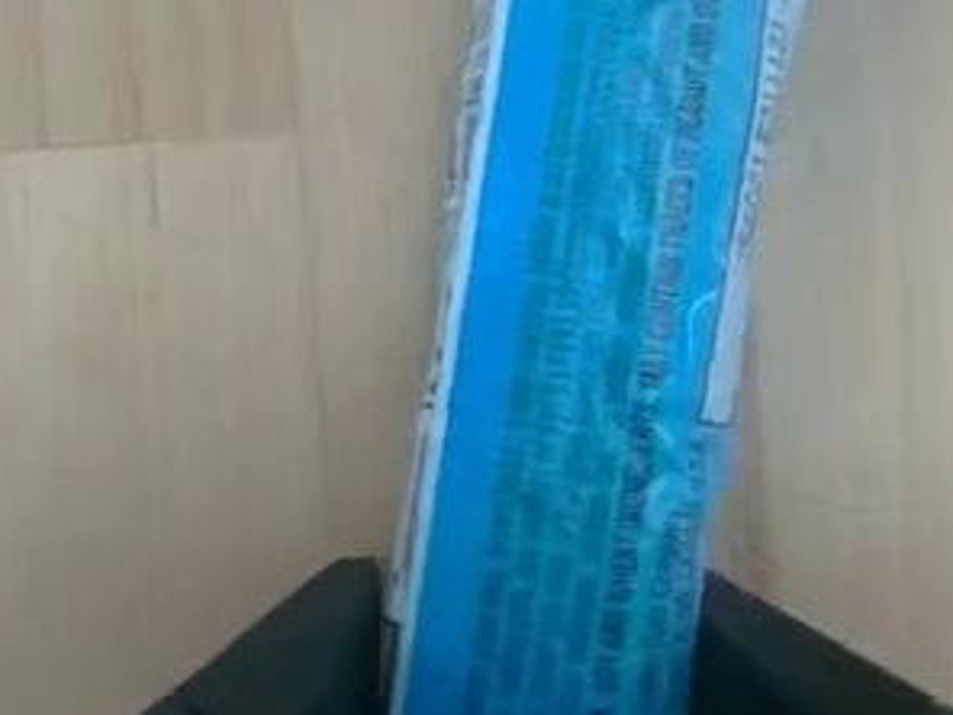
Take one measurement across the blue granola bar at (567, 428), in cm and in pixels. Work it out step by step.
Physical size ≈ 2.7 cm
Edge pixels: (415, 415), (729, 443)
Size in the image = √((729 − 415)² + (443 − 415)²) = 315 px
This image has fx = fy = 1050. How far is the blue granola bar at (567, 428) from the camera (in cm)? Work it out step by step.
Depth = focal length × physical size / size in the image = 1050 × 2.7 / 315 = 9.0 cm
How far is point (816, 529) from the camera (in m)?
0.102
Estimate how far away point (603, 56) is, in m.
0.090
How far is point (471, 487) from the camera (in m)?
0.088
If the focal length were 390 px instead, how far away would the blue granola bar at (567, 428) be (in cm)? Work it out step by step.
Depth = focal length × physical size / size in the image = 390 × 2.7 / 315 = 3.3 cm
